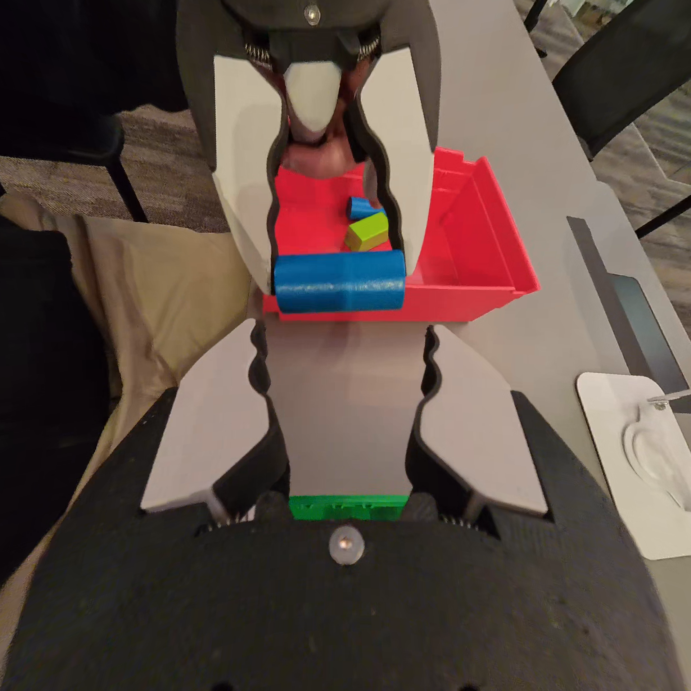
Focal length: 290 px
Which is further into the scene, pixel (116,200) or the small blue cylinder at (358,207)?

pixel (116,200)

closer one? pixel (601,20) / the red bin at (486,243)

red bin at (486,243)

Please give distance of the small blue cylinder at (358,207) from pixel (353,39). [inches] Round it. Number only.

11

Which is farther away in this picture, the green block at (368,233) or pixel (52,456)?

green block at (368,233)

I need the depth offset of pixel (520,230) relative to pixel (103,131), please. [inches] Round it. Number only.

9

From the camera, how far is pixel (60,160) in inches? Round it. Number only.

11

